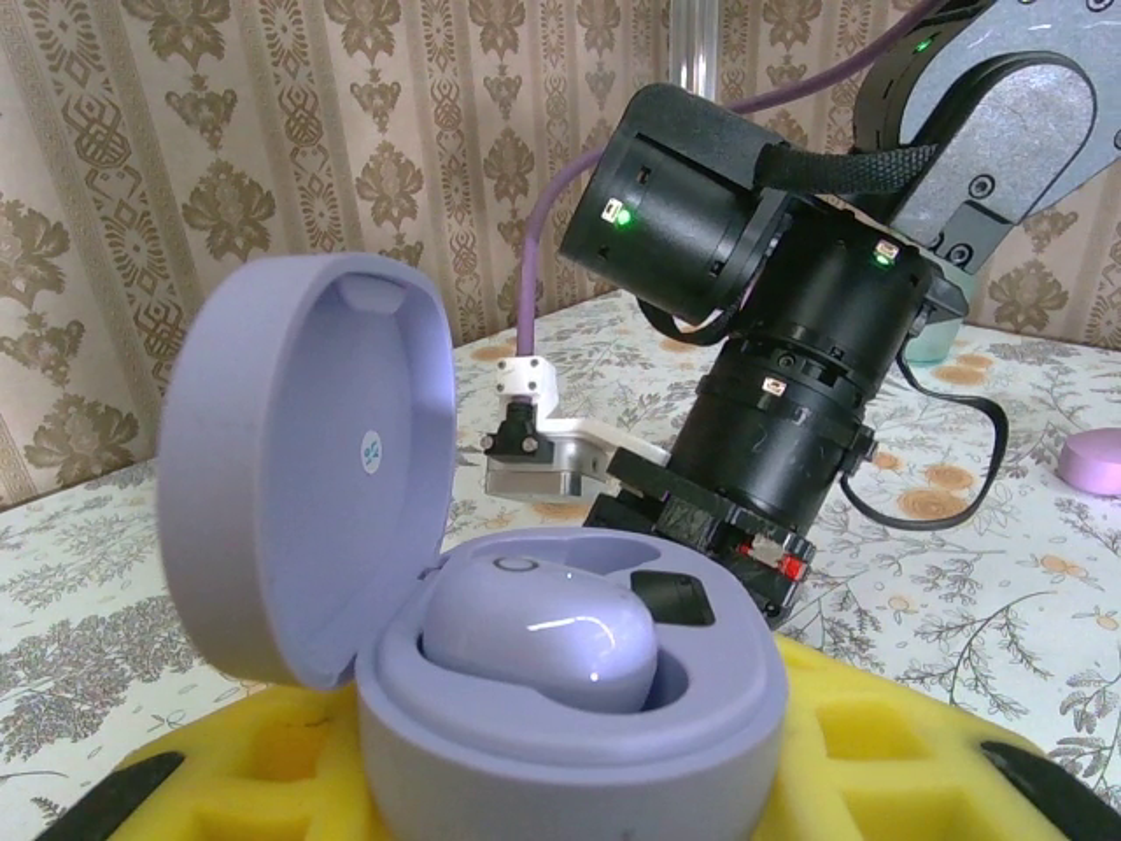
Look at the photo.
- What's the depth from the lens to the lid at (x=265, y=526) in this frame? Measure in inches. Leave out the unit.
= 1.9
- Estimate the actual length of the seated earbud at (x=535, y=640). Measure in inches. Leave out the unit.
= 0.8
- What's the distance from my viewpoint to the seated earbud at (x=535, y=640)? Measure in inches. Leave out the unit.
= 2.2
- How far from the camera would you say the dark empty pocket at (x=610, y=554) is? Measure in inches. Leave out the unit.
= 3.6
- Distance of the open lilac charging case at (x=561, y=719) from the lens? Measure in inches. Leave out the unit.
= 1.9
